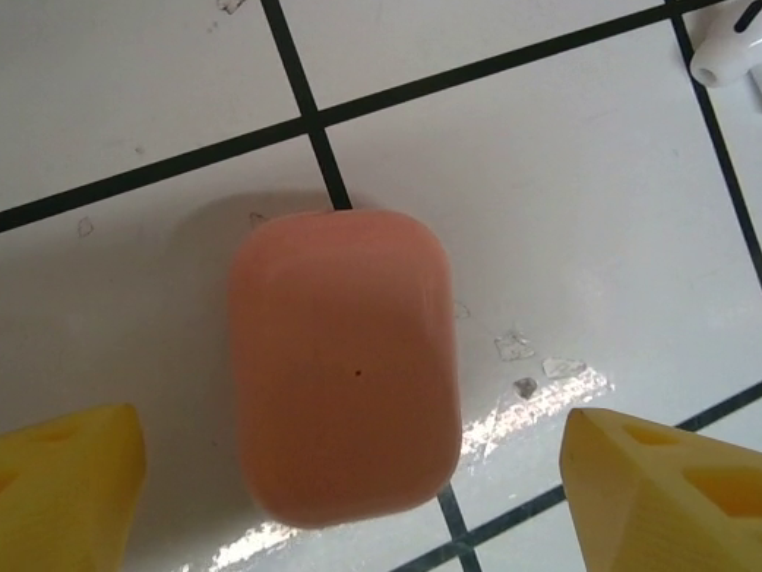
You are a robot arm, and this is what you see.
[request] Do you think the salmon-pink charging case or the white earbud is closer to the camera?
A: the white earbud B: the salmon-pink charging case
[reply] B
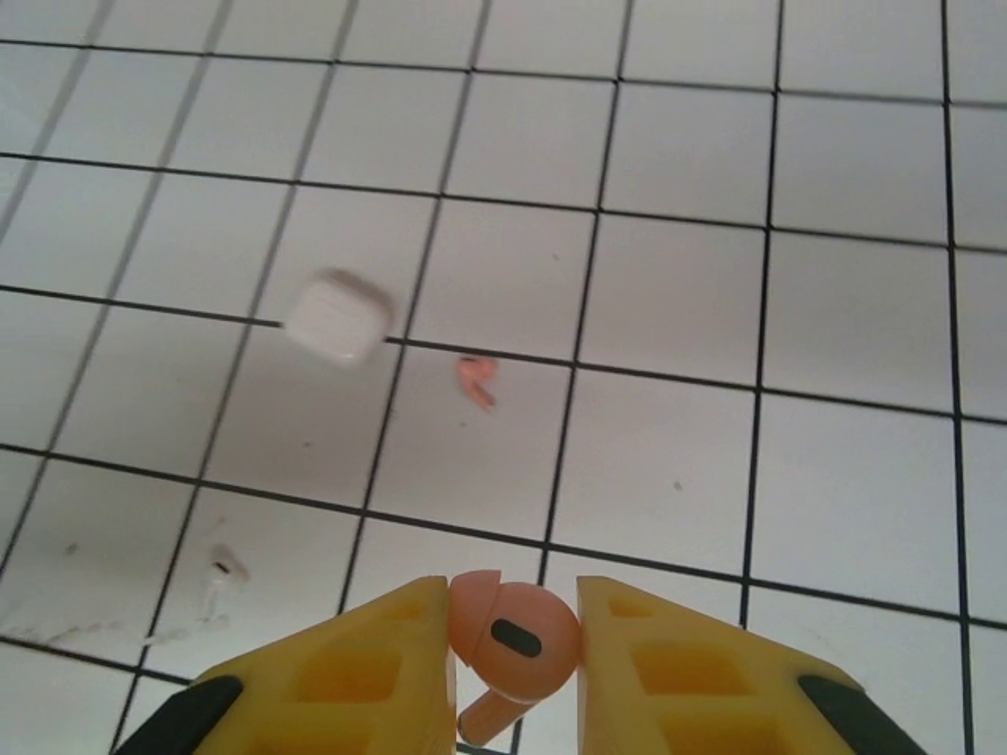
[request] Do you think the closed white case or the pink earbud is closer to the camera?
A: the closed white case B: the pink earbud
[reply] B
